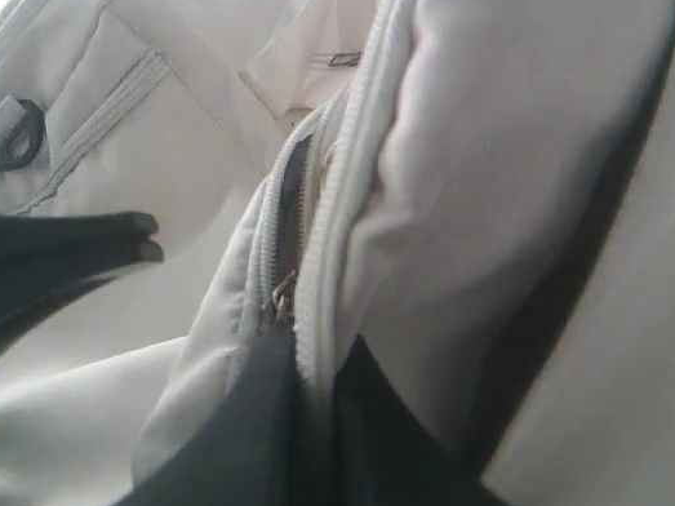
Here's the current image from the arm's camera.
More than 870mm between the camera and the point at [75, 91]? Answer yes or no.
No.
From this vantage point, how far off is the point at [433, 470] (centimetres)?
The depth is 7.6cm.
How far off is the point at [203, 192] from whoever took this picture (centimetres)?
Estimated at 46.0cm.
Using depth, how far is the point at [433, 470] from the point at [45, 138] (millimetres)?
My estimate is 440mm.
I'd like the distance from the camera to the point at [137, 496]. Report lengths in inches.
Close to 2.6in.
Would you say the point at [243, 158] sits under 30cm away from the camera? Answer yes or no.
No.
